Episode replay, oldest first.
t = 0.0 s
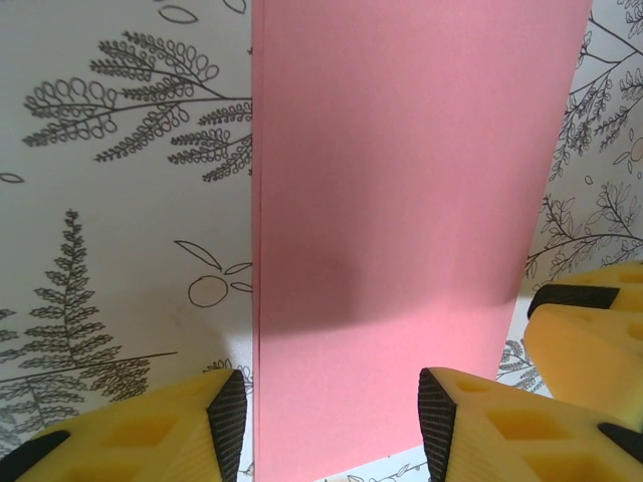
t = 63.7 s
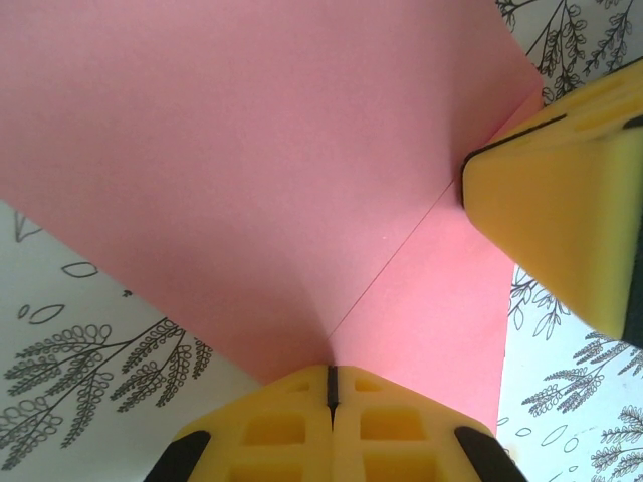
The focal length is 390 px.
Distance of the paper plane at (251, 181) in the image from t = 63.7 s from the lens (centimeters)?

7.7 centimeters

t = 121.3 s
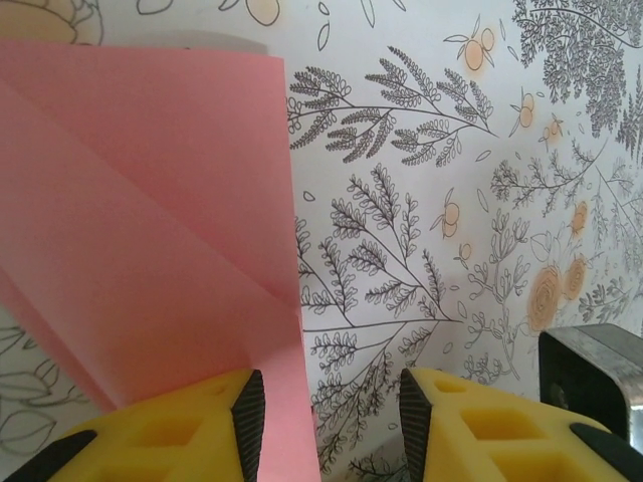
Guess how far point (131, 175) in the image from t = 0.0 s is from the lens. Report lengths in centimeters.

7.3 centimeters

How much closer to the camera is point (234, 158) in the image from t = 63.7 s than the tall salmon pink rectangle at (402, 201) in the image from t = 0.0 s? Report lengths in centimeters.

2.8 centimeters

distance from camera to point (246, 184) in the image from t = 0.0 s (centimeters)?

8.3 centimeters

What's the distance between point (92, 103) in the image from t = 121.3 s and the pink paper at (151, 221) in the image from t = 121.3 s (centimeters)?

2.5 centimeters

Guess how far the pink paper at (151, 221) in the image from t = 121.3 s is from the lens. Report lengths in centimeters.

8.2 centimeters

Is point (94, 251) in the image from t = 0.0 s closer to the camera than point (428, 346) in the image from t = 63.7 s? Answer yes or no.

yes

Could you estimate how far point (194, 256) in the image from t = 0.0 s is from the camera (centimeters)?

8.3 centimeters

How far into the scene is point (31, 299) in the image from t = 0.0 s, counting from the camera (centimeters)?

7.2 centimeters

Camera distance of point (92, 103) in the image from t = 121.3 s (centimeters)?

7.3 centimeters

